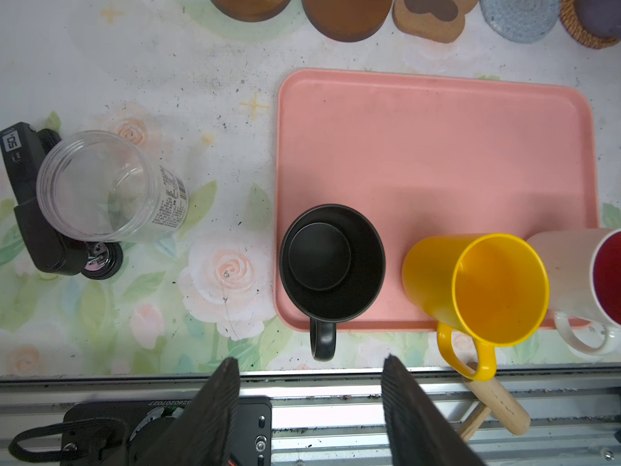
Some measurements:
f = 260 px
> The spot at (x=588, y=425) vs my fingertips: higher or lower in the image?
In the image, the spot at (x=588, y=425) appears lower than the fingertips.
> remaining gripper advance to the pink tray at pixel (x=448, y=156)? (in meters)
Approximately 0.250 m.
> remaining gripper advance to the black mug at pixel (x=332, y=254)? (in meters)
Approximately 0.177 m.
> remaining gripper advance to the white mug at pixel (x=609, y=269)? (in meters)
Approximately 0.145 m.
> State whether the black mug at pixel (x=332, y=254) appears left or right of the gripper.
Right.
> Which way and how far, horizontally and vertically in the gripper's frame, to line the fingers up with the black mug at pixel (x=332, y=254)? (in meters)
It's 0.021 m right and 0.066 m down in the gripper's frame.
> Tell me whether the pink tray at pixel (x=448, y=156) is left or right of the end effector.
From what I can see, right.
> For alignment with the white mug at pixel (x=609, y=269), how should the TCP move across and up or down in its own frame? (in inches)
The alignment correction needed for the white mug at pixel (x=609, y=269) in gripper coordinates is 11.3 in right and 2.4 in down.
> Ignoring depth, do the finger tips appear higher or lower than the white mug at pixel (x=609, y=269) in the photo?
The finger tips are lower in the photo.
